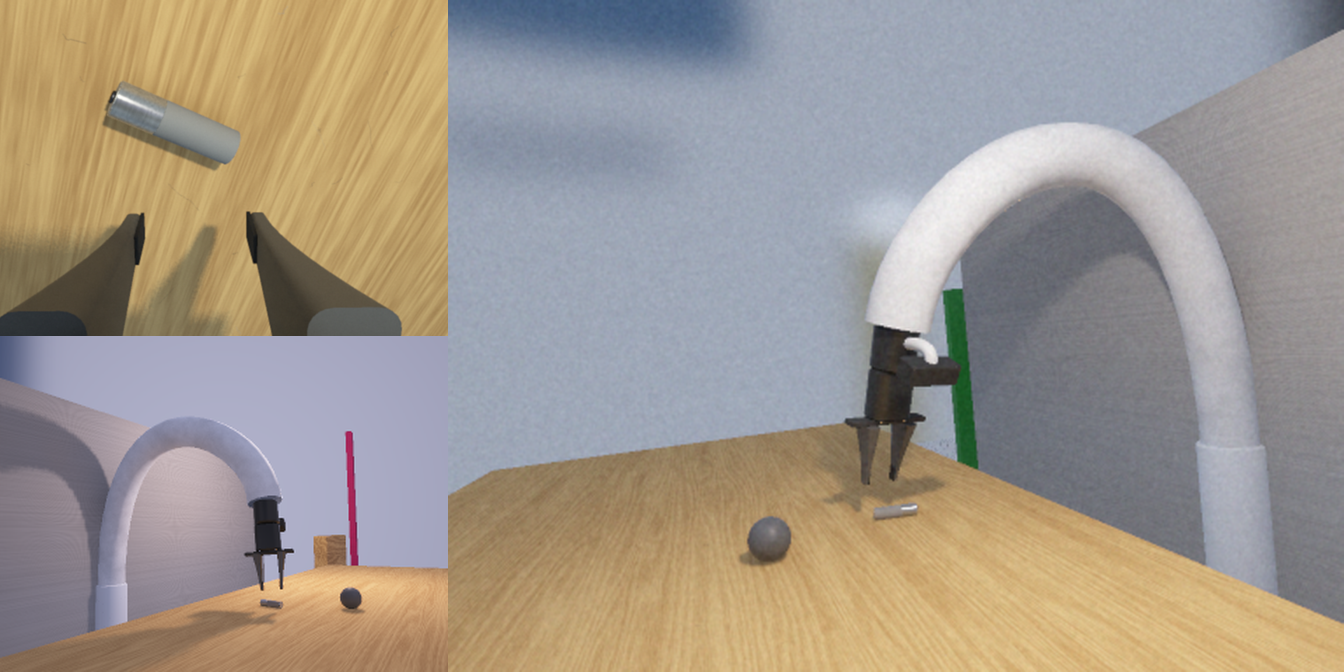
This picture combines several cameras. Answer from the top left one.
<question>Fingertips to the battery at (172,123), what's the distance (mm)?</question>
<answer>37 mm</answer>
